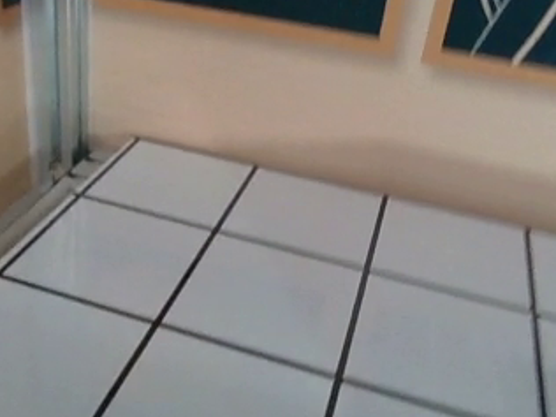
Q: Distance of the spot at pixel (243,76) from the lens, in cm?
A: approx. 51 cm
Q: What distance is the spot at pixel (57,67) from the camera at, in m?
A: approx. 0.52 m
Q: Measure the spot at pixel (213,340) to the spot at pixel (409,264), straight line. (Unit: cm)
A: approx. 15 cm
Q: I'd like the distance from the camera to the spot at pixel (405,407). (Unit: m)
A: approx. 0.35 m
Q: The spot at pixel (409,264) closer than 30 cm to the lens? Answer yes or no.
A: no
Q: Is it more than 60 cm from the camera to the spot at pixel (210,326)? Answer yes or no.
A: no
